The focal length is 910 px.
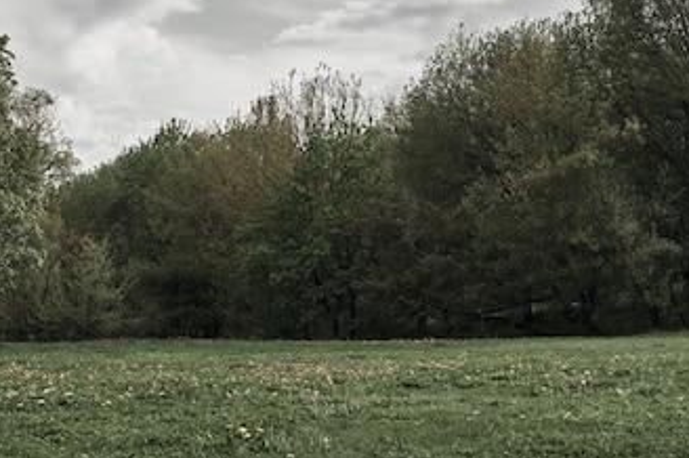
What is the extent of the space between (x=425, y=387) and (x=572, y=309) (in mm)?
26350

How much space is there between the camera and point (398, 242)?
42.7 metres

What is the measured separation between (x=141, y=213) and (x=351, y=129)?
58.7ft

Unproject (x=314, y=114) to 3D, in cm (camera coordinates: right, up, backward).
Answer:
(-155, 613, -5019)

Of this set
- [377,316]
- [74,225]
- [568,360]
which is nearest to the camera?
[568,360]

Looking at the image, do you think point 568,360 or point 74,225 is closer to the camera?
point 568,360

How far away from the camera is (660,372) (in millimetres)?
14269

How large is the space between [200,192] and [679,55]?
26223 millimetres

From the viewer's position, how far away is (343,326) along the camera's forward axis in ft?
150

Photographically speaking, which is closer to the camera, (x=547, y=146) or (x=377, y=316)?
(x=547, y=146)

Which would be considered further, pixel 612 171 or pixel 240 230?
pixel 240 230

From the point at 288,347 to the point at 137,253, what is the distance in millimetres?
34597

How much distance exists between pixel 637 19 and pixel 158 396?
3276cm

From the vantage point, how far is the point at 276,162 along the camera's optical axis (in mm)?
48353

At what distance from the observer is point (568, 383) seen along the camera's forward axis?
13.8 metres

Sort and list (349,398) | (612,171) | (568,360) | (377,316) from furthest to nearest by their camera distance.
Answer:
1. (377,316)
2. (612,171)
3. (568,360)
4. (349,398)

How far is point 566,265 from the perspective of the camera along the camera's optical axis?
1417 inches

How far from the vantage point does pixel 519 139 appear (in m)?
37.7

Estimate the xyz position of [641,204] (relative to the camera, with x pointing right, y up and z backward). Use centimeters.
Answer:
(1215, 102, -3623)

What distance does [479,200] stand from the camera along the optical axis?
3854cm

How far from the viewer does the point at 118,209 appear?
203 ft

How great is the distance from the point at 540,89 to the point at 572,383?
25473mm

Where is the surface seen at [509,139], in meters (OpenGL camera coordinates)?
(6.88, 3.72, -37.70)
